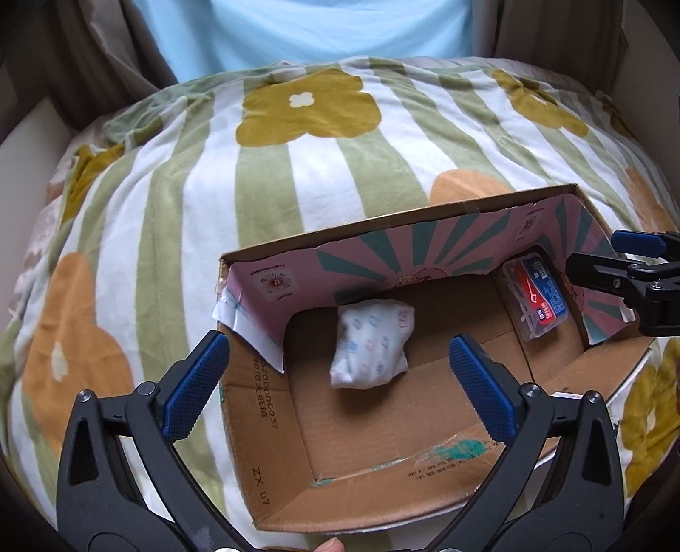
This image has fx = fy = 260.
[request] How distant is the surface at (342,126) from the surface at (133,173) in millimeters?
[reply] 323 mm.
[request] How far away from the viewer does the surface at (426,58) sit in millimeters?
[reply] 559 mm.
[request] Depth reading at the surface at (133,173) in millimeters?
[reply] 278 mm.
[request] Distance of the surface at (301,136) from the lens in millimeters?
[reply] 349 mm.
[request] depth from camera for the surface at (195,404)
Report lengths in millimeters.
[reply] 73 mm.
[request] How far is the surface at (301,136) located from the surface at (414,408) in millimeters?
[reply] 364 mm.
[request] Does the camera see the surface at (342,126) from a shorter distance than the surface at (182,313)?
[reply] No.
